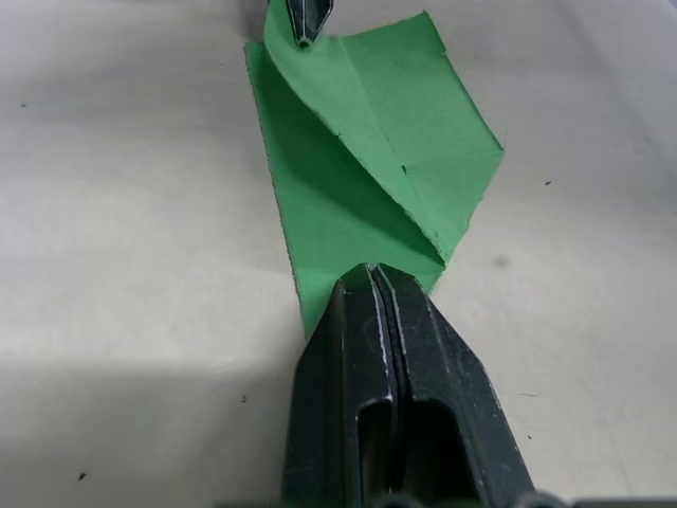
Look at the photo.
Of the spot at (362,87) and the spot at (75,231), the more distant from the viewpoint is the spot at (362,87).
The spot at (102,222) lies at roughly 10.7 centimeters from the camera.
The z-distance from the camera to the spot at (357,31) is 15.8 centimeters.
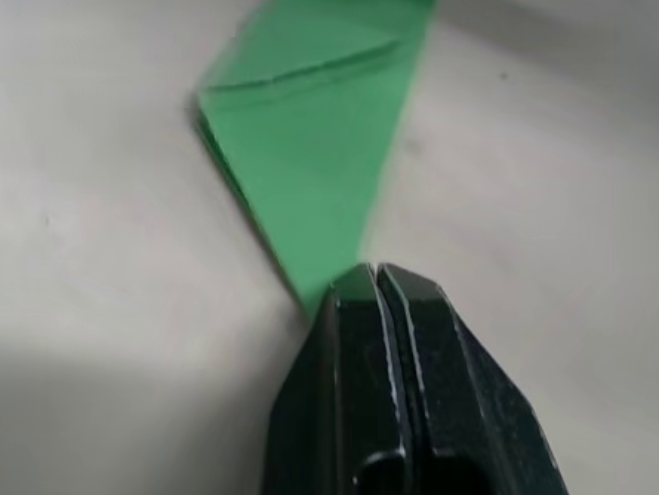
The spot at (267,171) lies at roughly 10.7 centimeters from the camera.
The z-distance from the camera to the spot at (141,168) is 10.2 centimeters.
